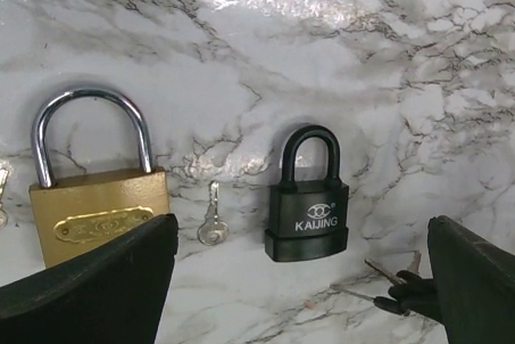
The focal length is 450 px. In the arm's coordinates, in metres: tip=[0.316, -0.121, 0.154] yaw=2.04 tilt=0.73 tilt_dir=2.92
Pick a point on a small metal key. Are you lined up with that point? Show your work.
Small metal key: pixel (215, 230)
Going straight down, the gripper lands at: (192, 133)
Gap right in the image ≈ 0.008 m
Gap up in the image ≈ -0.066 m
Image right, in the arm's axes = (cos(yaw), sin(yaw)) = (cos(2.04), sin(2.04)) = (-0.452, 0.892)
Image up, in the arm's axes = (-sin(yaw), cos(yaw)) = (-0.892, -0.452)
Move = gap right × image right + gap up × image up = 0.008 × (-0.452, 0.892) + (-0.066) × (-0.892, -0.452) = (0.055, 0.037) m
Goal = tip + move = (0.316, -0.121) + (0.055, 0.037) = (0.371, -0.084) m
Distance to move = √(0.055² + 0.037²) = 0.066 m
Lined up (within 0.02 m)? 0.066 ≥ 0.02, so no
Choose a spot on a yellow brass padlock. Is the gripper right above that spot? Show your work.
Yellow brass padlock: pixel (85, 211)
Going straight down, the gripper lands at: (192, 133)
Gap right in the image ≈ -0.064 m
Gap up in the image ≈ -0.031 m
Image right, in the arm's axes = (cos(yaw), sin(yaw)) = (cos(2.04), sin(2.04)) = (-0.452, 0.892)
Image up, in the arm's axes = (-sin(yaw), cos(yaw)) = (-0.892, -0.452)
Move = gap right × image right + gap up × image up = -0.064 × (-0.452, 0.892) + (-0.031) × (-0.892, -0.452) = (0.057, -0.043) m
Goal = tip + move = (0.316, -0.121) + (0.057, -0.043) = (0.373, -0.164) m
Distance to move = √(0.057² + (-0.043)²) = 0.071 m
Lined up (within 0.02 m)? 0.071 ≥ 0.02, so no
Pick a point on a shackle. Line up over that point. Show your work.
Shackle: pixel (83, 91)
Going straight down, the gripper lands at: (192, 133)
Gap right in the image ≈ -0.055 m
Gap up in the image ≈ 0.031 m
Image right, in the arm's axes = (cos(yaw), sin(yaw)) = (cos(2.04), sin(2.04)) = (-0.452, 0.892)
Image up, in the arm's axes = (-sin(yaw), cos(yaw)) = (-0.892, -0.452)
Move = gap right × image right + gap up × image up = -0.055 × (-0.452, 0.892) + 0.031 × (-0.892, -0.452) = (-0.003, -0.063) m
Goal = tip + move = (0.316, -0.121) + (-0.003, -0.063) = (0.313, -0.184) m
Distance to move = √((-0.003)² + (-0.063)²) = 0.063 m
Lined up already (within 0.02 m)? 0.063 ≥ 0.02, so no
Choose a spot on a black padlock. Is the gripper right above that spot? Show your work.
Black padlock: pixel (308, 211)
Going straight down, the gripper lands at: (192, 133)
Gap right in the image ≈ 0.063 m
Gap up in the image ≈ -0.054 m
Image right, in the arm's axes = (cos(yaw), sin(yaw)) = (cos(2.04), sin(2.04)) = (-0.452, 0.892)
Image up, in the arm's axes = (-sin(yaw), cos(yaw)) = (-0.892, -0.452)
Move = gap right × image right + gap up × image up = 0.063 × (-0.452, 0.892) + (-0.054) × (-0.892, -0.452) = (0.020, 0.081) m
Goal = tip + move = (0.316, -0.121) + (0.020, 0.081) = (0.336, -0.040) m
Distance to move = √(0.020² + 0.081²) = 0.083 m
Lined up (within 0.02 m)? 0.083 ≥ 0.02, so no
